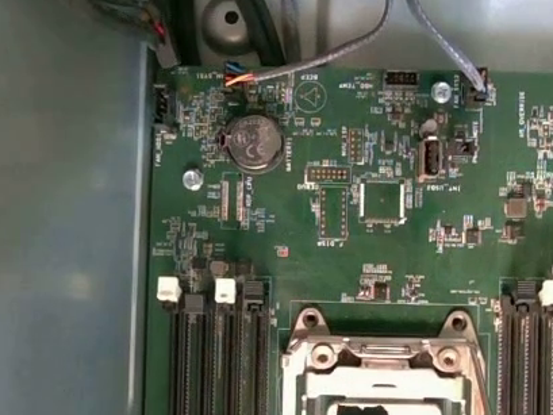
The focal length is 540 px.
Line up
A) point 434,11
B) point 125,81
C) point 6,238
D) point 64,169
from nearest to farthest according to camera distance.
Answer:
point 6,238 → point 64,169 → point 125,81 → point 434,11

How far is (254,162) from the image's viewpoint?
0.20 meters

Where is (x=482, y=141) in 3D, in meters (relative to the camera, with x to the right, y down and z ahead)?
(0.079, -0.025, 0.197)

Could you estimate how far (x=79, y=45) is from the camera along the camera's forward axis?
0.16 metres

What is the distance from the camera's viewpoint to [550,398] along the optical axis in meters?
0.19

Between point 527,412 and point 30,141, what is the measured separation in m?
0.19

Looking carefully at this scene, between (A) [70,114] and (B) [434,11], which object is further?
(B) [434,11]

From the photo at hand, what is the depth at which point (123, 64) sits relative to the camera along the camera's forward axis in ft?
0.63

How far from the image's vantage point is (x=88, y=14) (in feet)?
0.47

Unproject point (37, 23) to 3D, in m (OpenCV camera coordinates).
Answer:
(-0.059, -0.046, 0.140)

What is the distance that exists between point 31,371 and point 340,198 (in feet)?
0.38

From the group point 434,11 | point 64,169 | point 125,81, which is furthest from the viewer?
point 434,11

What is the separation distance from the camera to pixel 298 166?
0.21m

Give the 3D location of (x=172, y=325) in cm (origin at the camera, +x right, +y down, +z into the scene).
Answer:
(-3.8, 4.4, 20.3)

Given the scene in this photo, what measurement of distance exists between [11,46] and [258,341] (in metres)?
0.12

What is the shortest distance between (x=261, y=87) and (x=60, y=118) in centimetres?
8.1

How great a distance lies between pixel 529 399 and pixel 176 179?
157 mm

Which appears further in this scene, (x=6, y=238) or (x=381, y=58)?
(x=381, y=58)

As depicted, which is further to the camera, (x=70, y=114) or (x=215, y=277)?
(x=215, y=277)

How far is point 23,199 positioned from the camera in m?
0.14

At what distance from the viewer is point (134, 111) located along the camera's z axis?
203 millimetres

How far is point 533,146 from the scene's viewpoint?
19.5 centimetres

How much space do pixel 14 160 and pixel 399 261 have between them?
5.16 inches
